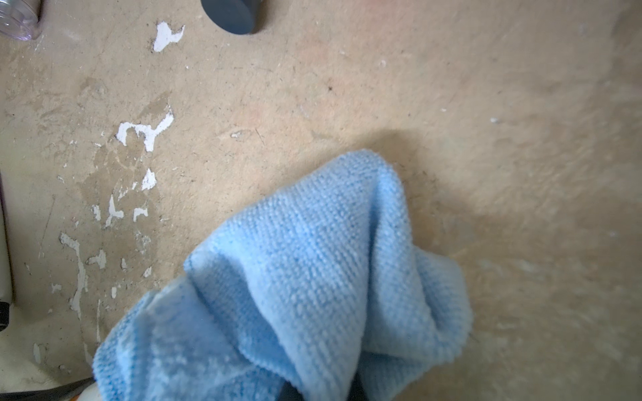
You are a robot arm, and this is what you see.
[request] I'd like to know how much farther pixel (143, 221) is than pixel (373, 96) from where the camera is. [centimetres] A rough figure will do. Number only.
[reply] 5
[request] Compared with pixel (512, 252), is pixel (159, 170) farther from the camera? Reply YES or NO.
[reply] YES.
[request] Distance of pixel (115, 180) from the lens, in centimetres? A rough figure will do. Number only.
[reply] 17
